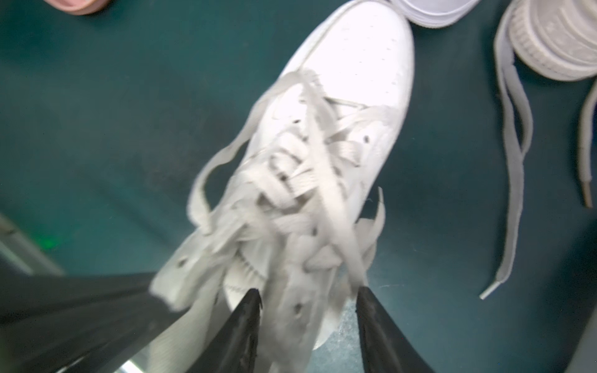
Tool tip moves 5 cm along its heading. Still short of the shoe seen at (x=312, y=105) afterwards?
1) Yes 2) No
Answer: 1
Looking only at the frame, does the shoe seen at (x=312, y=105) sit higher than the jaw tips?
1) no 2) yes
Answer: 2
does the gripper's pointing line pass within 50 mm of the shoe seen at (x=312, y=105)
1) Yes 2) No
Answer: 2
